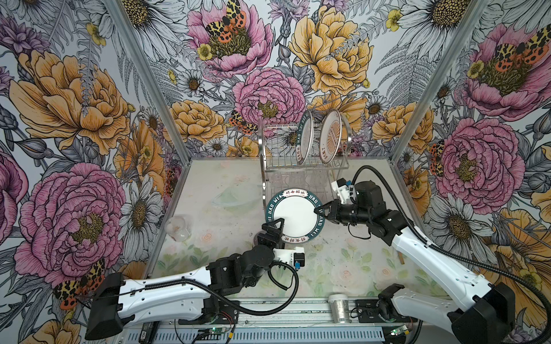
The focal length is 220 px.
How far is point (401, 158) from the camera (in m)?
1.239
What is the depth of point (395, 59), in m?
0.891
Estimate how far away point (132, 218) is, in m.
0.829
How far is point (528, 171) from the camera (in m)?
0.600
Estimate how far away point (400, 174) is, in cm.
123.9
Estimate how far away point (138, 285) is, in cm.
46.1
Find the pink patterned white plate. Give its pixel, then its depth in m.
(329, 144), 0.859 m
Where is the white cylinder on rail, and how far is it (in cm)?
(339, 308), 72.3 cm
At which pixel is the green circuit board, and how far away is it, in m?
(214, 330), 0.716 m
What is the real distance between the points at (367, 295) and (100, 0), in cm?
133.6
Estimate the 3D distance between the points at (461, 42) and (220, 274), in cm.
113.6
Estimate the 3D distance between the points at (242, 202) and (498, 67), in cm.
106.0
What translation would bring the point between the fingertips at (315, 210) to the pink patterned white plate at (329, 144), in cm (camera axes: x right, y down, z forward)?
7.1, -24.3, 10.5
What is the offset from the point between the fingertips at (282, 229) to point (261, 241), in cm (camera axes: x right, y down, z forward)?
-6.0, 1.5, -8.4
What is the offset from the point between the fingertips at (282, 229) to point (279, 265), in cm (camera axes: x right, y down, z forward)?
-0.6, 7.2, -11.6
